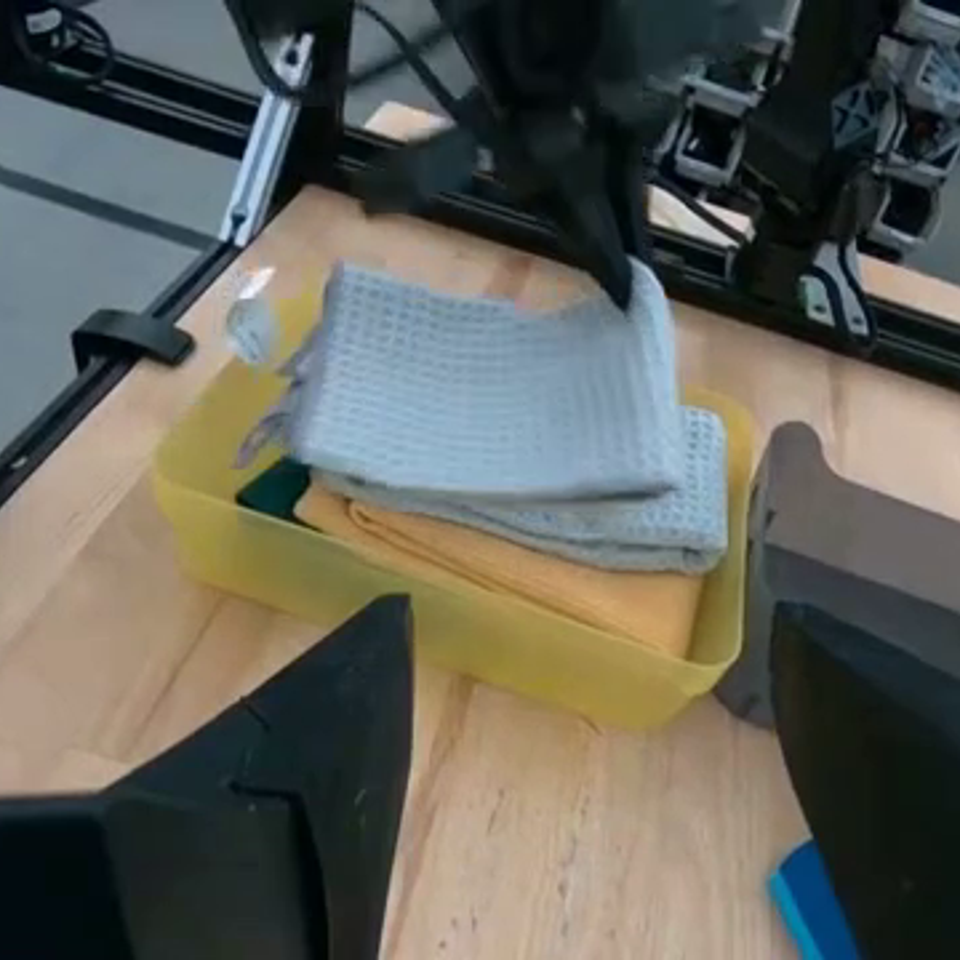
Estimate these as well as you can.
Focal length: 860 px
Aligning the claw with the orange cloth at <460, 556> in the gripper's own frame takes 3.7 centimetres to the left and 10.5 centimetres down.
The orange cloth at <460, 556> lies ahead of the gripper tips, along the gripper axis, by 24.7 centimetres.
